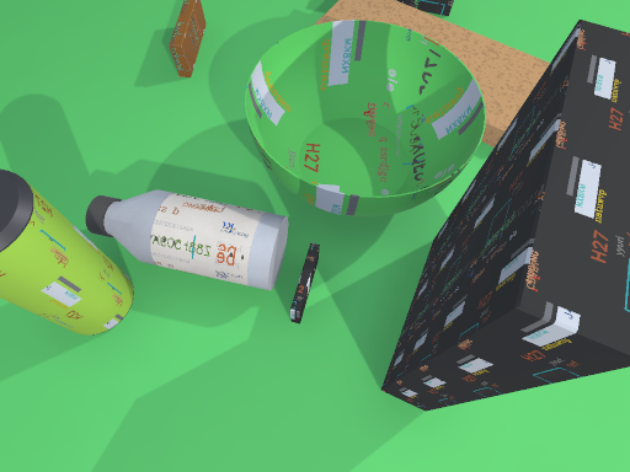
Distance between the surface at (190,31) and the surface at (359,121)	195 mm
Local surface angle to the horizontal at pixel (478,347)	90 degrees
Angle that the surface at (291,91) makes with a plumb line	31 degrees
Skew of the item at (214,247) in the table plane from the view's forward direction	81 degrees
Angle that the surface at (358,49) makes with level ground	75 degrees
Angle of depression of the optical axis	63 degrees
